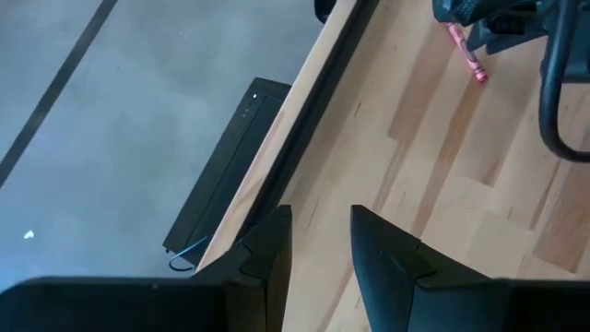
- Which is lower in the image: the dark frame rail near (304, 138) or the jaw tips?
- the jaw tips
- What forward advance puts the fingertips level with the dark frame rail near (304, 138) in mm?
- roughly 207mm
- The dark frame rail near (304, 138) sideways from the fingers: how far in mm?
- left by 3mm
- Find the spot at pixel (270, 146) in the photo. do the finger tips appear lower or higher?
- lower
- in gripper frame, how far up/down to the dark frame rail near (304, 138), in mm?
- down by 22mm
